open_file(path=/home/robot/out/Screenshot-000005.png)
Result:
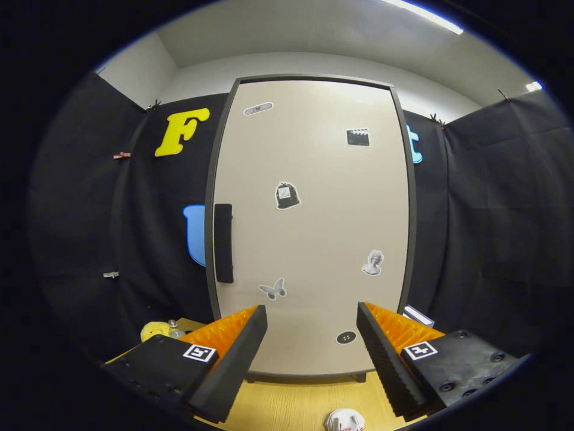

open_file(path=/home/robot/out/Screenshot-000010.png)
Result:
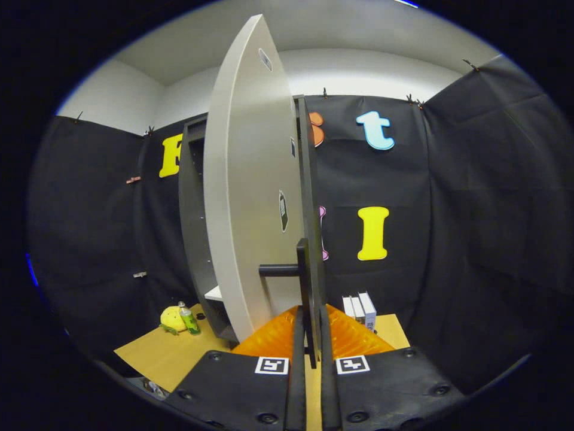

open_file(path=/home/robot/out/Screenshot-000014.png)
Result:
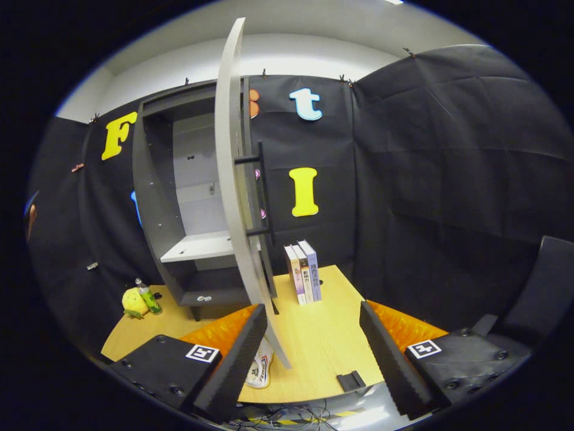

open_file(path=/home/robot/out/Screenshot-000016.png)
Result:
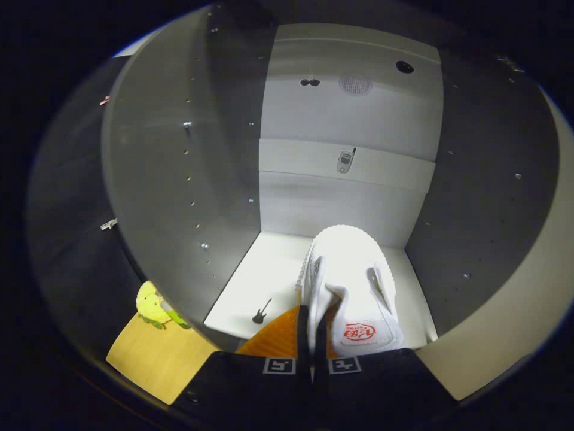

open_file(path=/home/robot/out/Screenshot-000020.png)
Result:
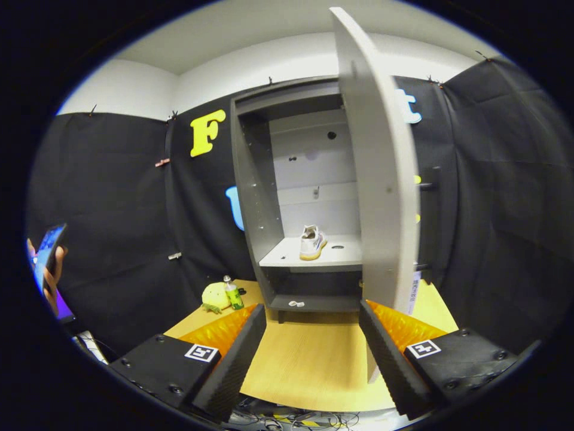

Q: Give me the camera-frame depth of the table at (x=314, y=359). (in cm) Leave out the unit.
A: 45.8
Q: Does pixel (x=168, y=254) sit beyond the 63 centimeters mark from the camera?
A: yep
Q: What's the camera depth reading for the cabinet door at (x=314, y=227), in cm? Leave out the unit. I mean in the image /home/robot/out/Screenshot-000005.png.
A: 31.7
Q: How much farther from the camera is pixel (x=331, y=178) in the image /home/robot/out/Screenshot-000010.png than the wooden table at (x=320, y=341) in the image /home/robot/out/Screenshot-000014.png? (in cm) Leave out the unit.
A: 46.0
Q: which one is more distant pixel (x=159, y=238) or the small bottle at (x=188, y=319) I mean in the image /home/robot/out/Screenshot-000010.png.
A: pixel (x=159, y=238)
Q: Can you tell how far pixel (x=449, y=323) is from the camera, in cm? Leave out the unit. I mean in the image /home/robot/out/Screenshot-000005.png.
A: 64.2
